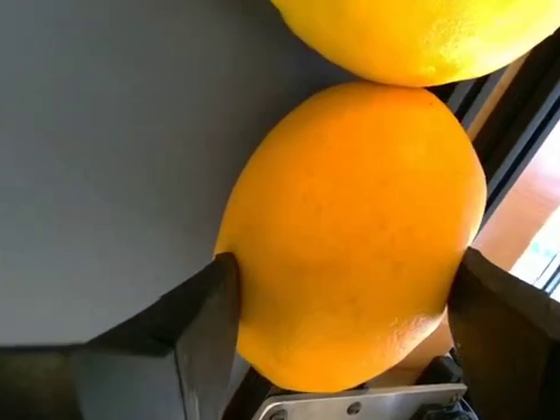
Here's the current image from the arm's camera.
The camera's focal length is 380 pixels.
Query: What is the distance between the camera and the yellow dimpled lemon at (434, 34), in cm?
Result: about 7.8 cm
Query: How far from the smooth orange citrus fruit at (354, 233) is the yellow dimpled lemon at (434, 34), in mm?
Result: about 46 mm
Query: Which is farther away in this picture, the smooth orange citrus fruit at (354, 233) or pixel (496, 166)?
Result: pixel (496, 166)
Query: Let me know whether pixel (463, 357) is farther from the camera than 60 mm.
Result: yes
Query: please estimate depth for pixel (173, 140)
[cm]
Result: about 11.8 cm
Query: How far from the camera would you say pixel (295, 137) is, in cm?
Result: about 9.5 cm
